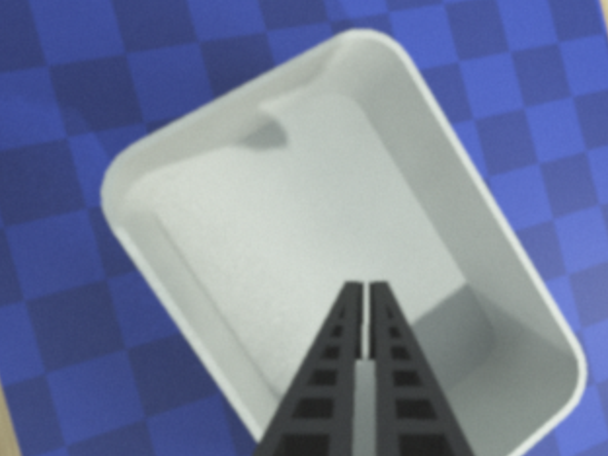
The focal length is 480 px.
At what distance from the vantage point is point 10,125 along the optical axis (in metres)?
0.22

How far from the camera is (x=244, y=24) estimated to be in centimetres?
23.0

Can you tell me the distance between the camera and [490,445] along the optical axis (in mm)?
178

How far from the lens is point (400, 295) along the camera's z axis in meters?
0.23

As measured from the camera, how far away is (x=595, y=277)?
9.61 inches

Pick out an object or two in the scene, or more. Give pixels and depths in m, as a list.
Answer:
- bin (332, 223): 0.228 m
